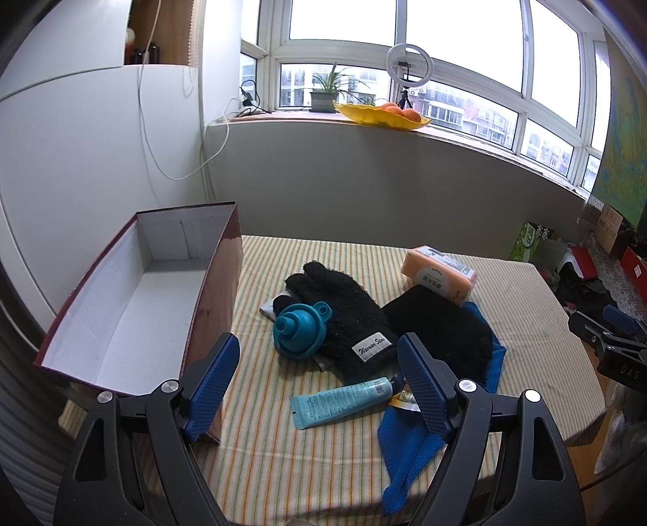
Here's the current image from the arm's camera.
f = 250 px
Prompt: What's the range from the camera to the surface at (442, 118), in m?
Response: It's about 1.104 metres away.

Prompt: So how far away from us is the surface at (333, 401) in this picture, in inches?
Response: It's 8.6 inches away.

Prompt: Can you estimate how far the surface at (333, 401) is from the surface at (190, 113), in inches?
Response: That's roughly 29.3 inches.

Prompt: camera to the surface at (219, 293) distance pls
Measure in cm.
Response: I'd estimate 25.0 centimetres.

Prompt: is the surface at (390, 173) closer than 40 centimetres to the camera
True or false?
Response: false

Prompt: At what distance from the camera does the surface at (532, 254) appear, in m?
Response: I'd say 0.628 metres.

